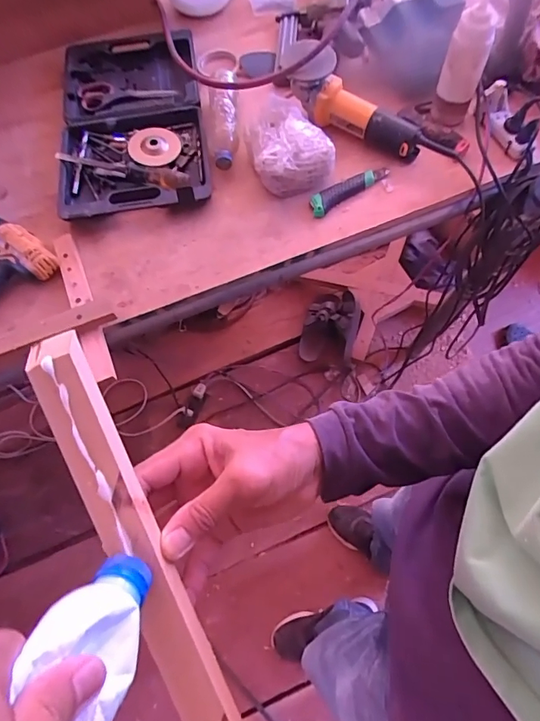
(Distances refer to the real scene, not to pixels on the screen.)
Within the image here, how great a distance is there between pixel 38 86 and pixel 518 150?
36.27 inches

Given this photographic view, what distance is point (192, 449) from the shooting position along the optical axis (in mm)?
309

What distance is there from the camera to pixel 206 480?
31.7 cm

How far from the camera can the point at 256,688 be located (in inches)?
44.50

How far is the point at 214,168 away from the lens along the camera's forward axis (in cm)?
79.0

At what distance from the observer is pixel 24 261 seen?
71.6cm

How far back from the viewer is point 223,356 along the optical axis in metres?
1.473

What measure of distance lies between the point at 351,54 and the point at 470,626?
97.5 centimetres

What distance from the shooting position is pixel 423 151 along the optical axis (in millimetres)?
814

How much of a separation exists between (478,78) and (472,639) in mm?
953

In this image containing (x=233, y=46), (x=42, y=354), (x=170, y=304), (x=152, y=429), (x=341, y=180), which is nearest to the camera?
(x=42, y=354)

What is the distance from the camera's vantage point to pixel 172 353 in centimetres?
142.3

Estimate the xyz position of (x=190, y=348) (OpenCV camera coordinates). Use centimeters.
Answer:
(-25.8, -4.0, 144.3)

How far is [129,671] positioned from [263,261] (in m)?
0.619

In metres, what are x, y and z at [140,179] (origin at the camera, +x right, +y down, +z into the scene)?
(-0.224, -0.313, 0.773)

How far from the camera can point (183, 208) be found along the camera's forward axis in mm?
765

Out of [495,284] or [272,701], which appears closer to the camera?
[495,284]

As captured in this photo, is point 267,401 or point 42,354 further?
point 267,401

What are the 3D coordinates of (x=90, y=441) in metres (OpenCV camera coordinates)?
(-0.106, 0.048, 0.263)

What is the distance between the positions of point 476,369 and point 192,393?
114.1 cm

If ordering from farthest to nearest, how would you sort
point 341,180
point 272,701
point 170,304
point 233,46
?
point 272,701 > point 233,46 > point 341,180 > point 170,304

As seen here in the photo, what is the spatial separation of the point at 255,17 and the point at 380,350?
98.5 cm
